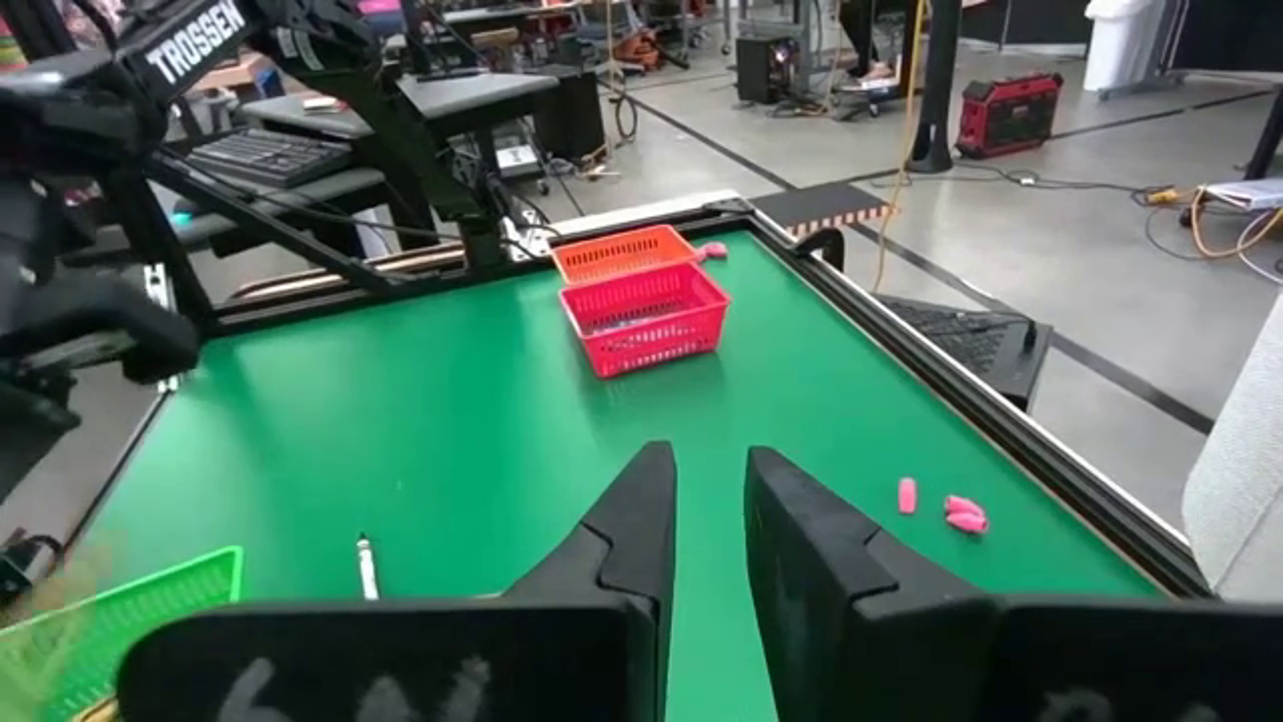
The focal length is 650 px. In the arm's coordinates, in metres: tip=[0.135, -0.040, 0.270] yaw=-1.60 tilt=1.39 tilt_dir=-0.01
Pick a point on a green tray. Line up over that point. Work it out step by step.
Green tray: at (197, 584)
Where the gripper would land: below the picture
Gap right in the picture ≈ -0.327 m
Gap up in the picture ≈ 0.196 m
Picture right, in the arm's axes = (cos(yaw), sin(yaw)) = (cos(-1.60), sin(-1.60)) = (-0.029, -1.000)
Picture up, in the arm's axes = (-sin(yaw), cos(yaw)) = (1.000, -0.029)
Move = gap right × picture right + gap up × picture up = -0.327 × (-0.029, -1.000) + 0.196 × (1.000, -0.029) = (0.205, 0.321) m
Target = tip + move = (0.135, -0.040) + (0.205, 0.321) = (0.340, 0.281) m
Distance to move = √(0.205² + 0.321²) = 0.381 m
Lined up before the move (within 0.02 m)? 0.381 ≥ 0.02, so no
